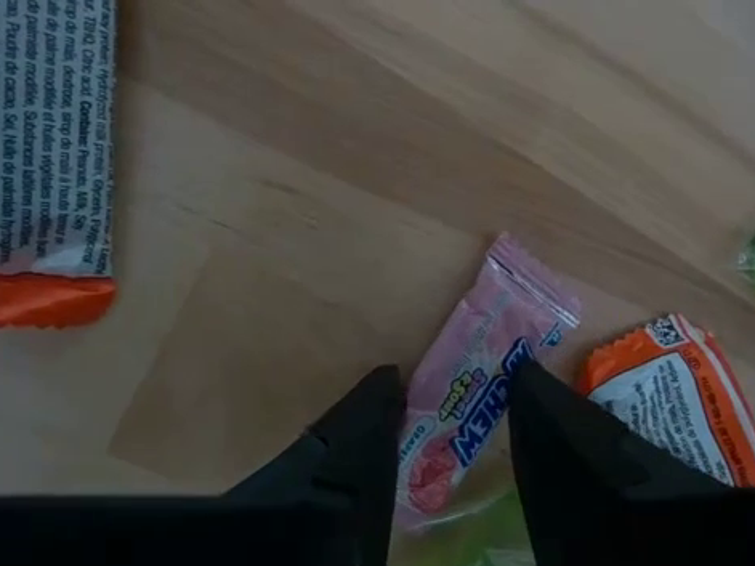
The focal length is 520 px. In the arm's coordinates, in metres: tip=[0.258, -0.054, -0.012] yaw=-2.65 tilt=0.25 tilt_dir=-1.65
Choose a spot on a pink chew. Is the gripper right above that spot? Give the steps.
Pink chew: pixel (476, 385)
Spot straight below the gripper: (440, 378)
Offset right in the picture ≈ 0.008 m
Offset up in the picture ≈ -0.002 m
Picture right, in the arm's axes = (cos(yaw), sin(yaw)) = (cos(-2.65), sin(-2.65)) = (-0.882, -0.472)
Picture up, in the arm's axes = (-sin(yaw), cos(yaw)) = (0.472, -0.882)
Move = offset right · picture right + offset up · picture up = 0.008 · (-0.882, -0.472) + (-0.002) · (0.472, -0.882) = (-0.008, -0.002) m
Goal = tip + move = (0.258, -0.054) + (-0.008, -0.002) = (0.250, -0.056) m
Distance to move = √((-0.008)² + (-0.002)²) = 0.008 m
Lined up (within 0.02 m)? 0.008 < 0.02, so yes
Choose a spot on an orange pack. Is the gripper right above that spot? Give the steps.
Orange pack: pixel (677, 408)
Spot straight below the gripper: (440, 378)
Offset right in the picture ≈ 0.050 m
Offset up in the picture ≈ -0.006 m
Picture right, in the arm's axes = (cos(yaw), sin(yaw)) = (cos(-2.65), sin(-2.65)) = (-0.882, -0.472)
Picture up, in the arm's axes = (-sin(yaw), cos(yaw)) = (0.472, -0.882)
Move = offset right · picture right + offset up · picture up = 0.050 · (-0.882, -0.472) + (-0.006) · (0.472, -0.882) = (-0.047, -0.018) m
Goal = tip + move = (0.258, -0.054) + (-0.047, -0.018) = (0.211, -0.072) m
Distance to move = √((-0.047)² + (-0.018)²) = 0.050 m
Lined up (within 0.02 m)? 0.050 ≥ 0.02, so no
